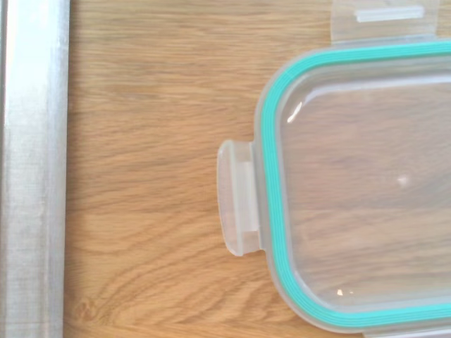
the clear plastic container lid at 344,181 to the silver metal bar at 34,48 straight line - 15.2 cm.
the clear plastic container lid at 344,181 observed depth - 19.8 cm.
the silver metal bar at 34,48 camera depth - 18.9 cm.
